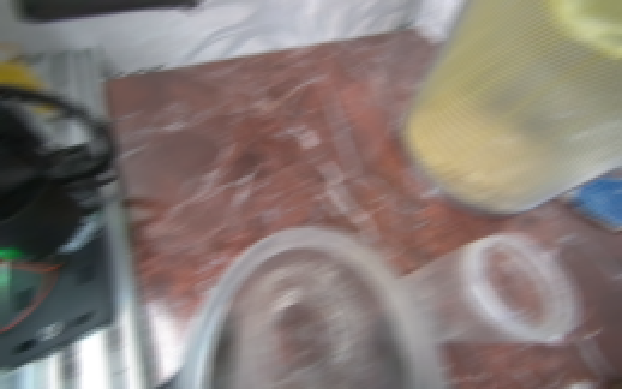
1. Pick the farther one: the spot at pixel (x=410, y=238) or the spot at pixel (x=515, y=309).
spot at pixel (x=410, y=238)
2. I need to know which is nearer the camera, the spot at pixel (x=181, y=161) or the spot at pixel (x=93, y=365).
spot at pixel (x=93, y=365)
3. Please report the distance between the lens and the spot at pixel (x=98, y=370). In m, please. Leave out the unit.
0.169
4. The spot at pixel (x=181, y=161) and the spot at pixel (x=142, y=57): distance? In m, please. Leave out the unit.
0.280
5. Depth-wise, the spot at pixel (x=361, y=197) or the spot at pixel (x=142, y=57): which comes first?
spot at pixel (x=361, y=197)
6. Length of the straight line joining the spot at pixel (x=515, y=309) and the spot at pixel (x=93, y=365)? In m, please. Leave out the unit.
0.292
